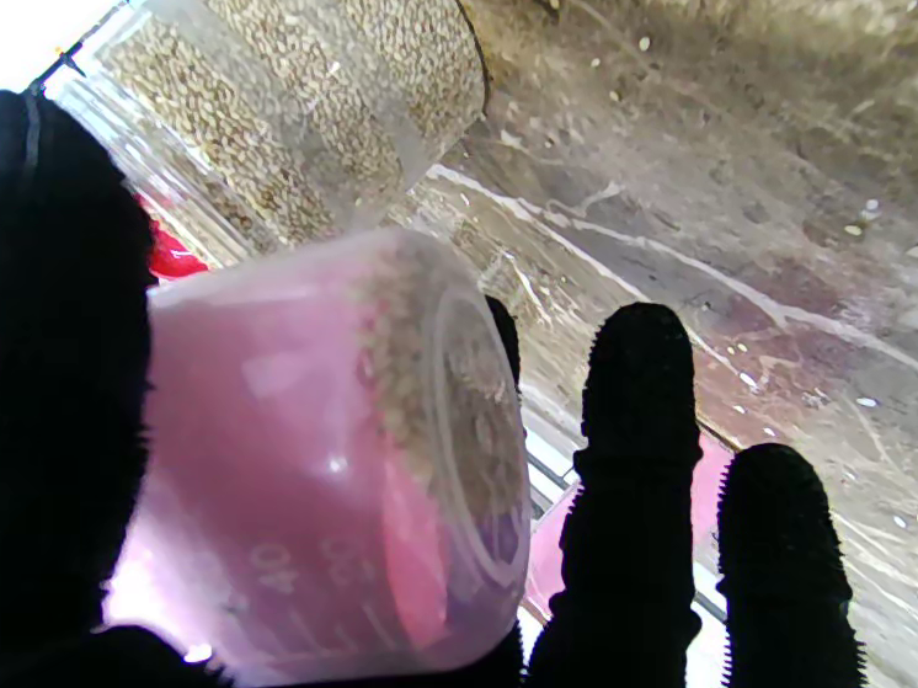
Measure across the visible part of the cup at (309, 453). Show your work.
Physical size ≈ 5.8 cm
Endpoints: (292, 253), (329, 681)
Size in pixels = sqrt((329 - 292)^2 + (681 - 253)^2) = 430 px
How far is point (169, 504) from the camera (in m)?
0.088
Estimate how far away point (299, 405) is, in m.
0.081
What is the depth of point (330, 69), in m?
0.155
